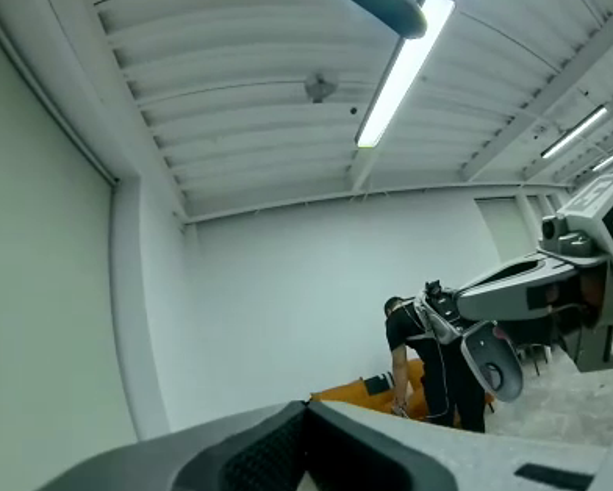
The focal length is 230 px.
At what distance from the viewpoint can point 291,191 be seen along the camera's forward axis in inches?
107.44

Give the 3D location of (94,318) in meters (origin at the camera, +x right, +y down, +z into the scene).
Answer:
(-1.101, 0.334, 0.930)

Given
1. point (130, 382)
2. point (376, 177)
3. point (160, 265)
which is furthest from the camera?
point (376, 177)

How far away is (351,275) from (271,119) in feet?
5.676

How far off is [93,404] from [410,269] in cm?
304.1

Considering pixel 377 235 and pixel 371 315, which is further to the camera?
pixel 377 235

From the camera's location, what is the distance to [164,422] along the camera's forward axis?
94.4 cm

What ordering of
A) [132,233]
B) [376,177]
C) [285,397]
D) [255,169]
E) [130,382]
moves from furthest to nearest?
[376,177] → [255,169] → [285,397] → [132,233] → [130,382]

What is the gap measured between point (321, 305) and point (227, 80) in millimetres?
2121

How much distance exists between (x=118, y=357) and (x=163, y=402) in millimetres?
372

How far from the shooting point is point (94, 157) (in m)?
1.192

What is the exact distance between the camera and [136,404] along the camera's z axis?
3.093 ft

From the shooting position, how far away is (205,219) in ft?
8.531

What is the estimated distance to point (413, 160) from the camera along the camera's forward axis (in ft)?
9.395

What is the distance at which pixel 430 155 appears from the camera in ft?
9.311

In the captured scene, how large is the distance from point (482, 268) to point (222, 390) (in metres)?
3.630

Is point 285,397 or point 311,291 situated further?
point 311,291

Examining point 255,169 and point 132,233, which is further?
point 255,169

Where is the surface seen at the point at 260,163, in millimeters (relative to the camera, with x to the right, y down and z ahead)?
(-451, -823, 2316)

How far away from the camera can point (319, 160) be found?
2500mm

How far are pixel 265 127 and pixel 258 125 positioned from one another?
55mm

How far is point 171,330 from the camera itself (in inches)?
57.26

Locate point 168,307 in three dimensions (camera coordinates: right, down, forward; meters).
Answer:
(-1.014, 0.425, 1.528)
